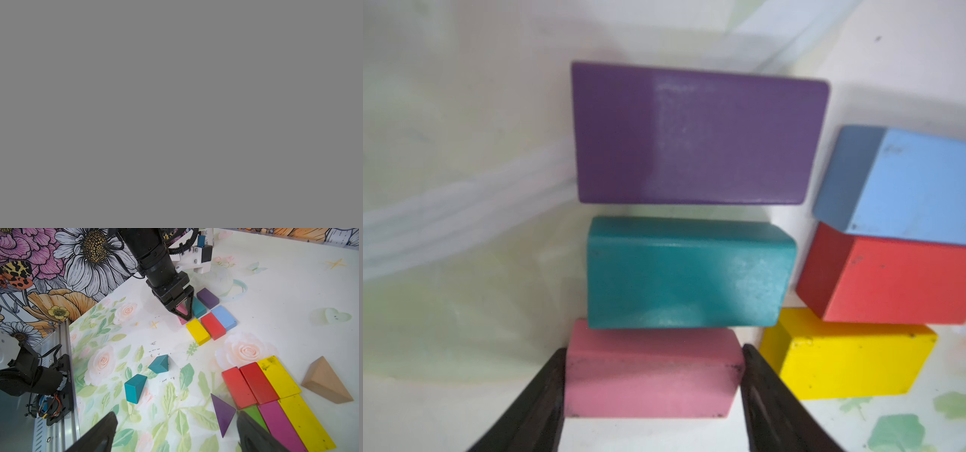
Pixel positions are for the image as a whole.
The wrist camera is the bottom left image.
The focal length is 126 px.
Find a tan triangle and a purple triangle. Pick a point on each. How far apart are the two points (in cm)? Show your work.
Tan triangle: pixel (324, 383), depth: about 16.6 cm
Purple triangle: pixel (223, 412), depth: about 18.6 cm
Difference across the image: about 13.4 cm
Depth difference = 18.6 - 16.6 = 2.0 cm
Straight-line distance = sqrt(difference across the image^2 + depth difference^2) = sqrt(13.4^2 + 2.0^2) = 13.5 cm
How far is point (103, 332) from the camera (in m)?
0.420
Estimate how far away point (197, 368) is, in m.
0.259
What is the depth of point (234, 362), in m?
0.241
